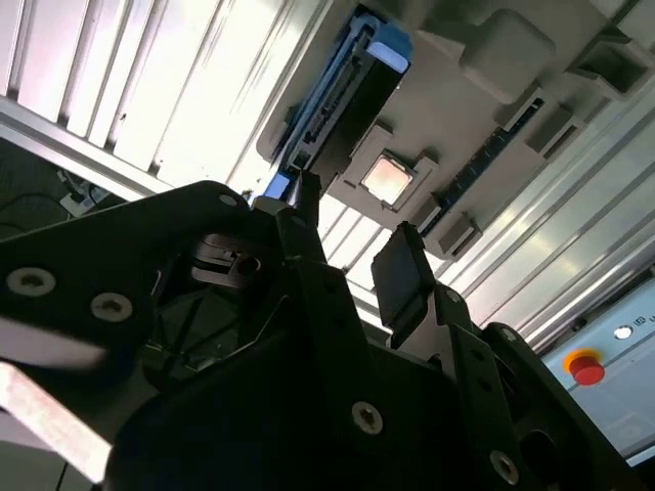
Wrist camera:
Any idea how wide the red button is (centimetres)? 2.7 centimeters.
